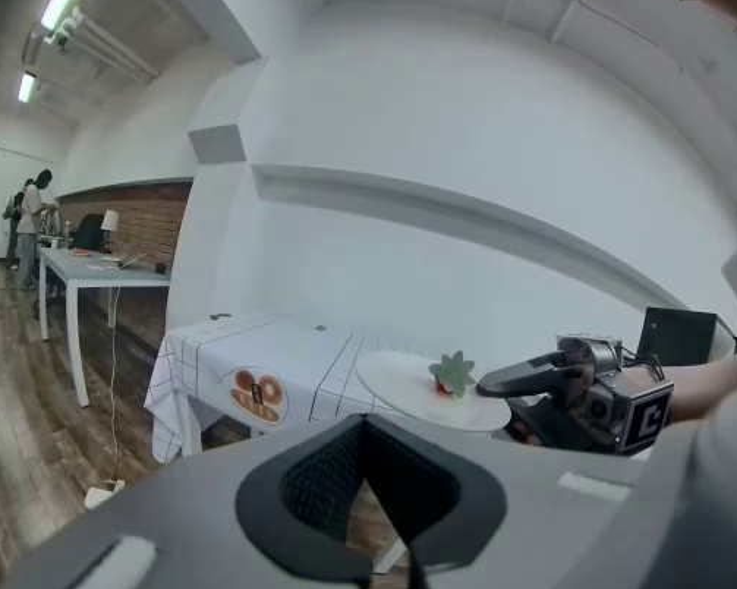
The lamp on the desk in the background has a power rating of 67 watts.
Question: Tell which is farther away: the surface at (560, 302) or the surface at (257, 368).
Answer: surface at (560, 302)

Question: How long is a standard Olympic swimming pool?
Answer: A standard Olympic swimming pool is 50 metres long.

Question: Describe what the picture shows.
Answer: A wrist or gripper camera views a white room with a checked cloth on a table, a small green succulent on a white round surface, another gripper at the right, and people near a desk in the background.

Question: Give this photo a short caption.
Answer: A gripper reaches toward a small succulent beside a table with a checked cloth.

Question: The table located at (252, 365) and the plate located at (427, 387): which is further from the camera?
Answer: table

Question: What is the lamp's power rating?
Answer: The lamp's power rating is 67 watts.

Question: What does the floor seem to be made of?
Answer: The floor looks like it is made of wood planks.

